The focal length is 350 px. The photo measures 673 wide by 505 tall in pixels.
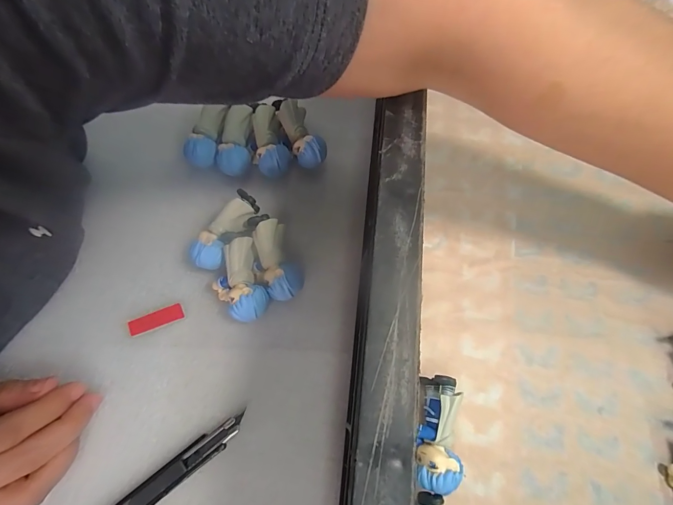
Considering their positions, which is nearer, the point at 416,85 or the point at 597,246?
the point at 416,85

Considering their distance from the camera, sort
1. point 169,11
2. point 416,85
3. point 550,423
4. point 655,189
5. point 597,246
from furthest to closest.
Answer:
point 597,246, point 550,423, point 655,189, point 416,85, point 169,11

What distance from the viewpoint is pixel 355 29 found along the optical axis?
12.3 cm

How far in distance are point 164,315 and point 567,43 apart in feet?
0.876

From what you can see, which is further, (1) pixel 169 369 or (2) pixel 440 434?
(1) pixel 169 369

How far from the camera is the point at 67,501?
21.5 cm

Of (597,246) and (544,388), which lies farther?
(597,246)

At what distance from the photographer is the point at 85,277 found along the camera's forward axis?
0.263 metres

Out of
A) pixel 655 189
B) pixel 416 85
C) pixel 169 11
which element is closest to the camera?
pixel 169 11

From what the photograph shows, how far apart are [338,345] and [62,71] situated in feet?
0.675

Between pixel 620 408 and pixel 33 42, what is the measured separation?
354 mm

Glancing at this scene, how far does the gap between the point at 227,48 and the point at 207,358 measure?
200 mm

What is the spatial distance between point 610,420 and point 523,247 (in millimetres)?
129

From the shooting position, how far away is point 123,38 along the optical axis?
0.110m

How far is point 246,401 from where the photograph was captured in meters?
0.236

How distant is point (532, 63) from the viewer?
0.132 meters

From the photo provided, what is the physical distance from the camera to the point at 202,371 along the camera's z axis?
0.245 meters

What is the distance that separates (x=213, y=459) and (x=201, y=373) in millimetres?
54

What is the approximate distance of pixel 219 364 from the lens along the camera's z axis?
246 millimetres

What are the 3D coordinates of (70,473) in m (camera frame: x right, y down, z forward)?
(-0.168, 0.139, 0.220)

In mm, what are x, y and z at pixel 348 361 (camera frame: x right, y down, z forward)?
(8, 76, 245)

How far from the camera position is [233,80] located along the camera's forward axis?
139 mm

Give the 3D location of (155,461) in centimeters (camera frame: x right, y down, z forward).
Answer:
(-11.5, 13.3, 22.2)
